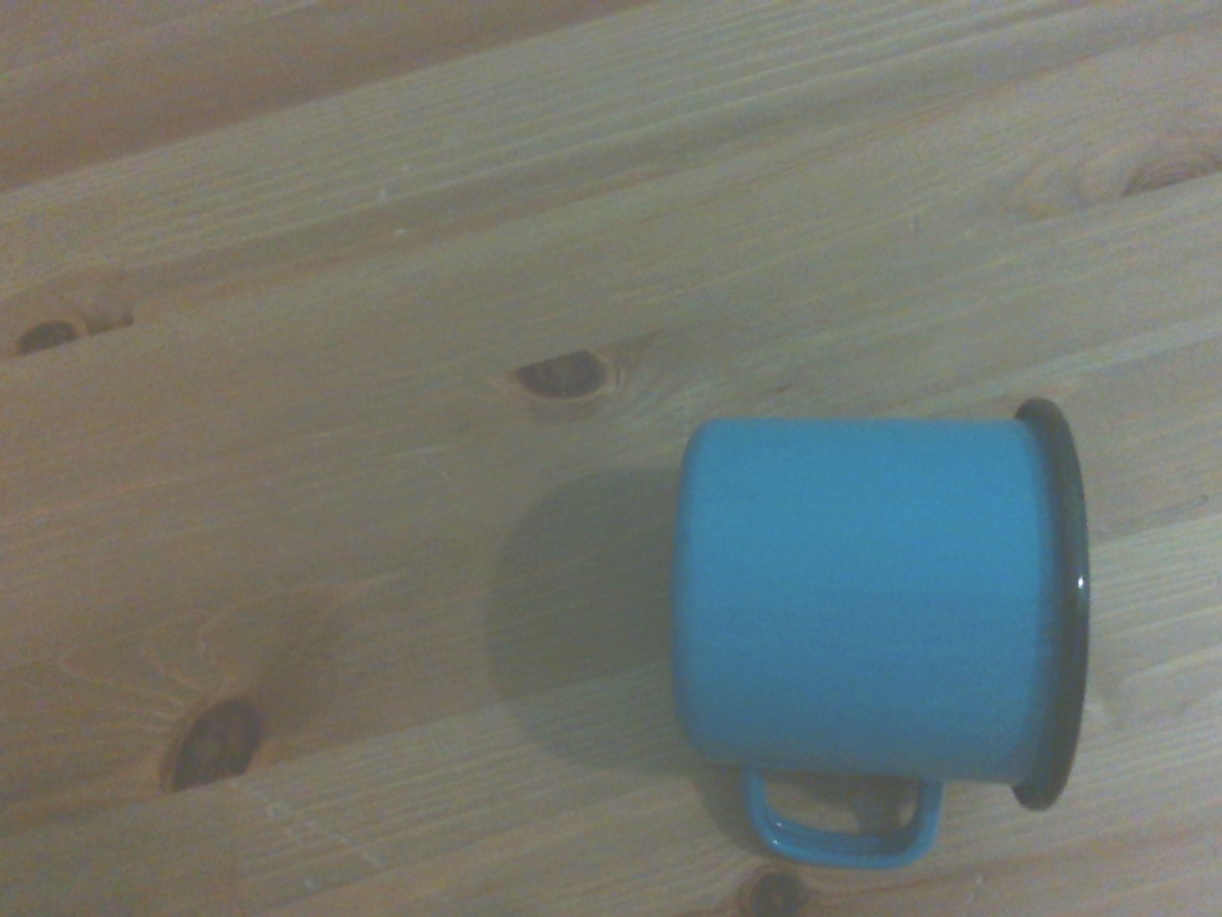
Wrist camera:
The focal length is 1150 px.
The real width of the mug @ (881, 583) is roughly 7.8 centimeters.
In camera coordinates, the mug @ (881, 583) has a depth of 22.7 centimeters.
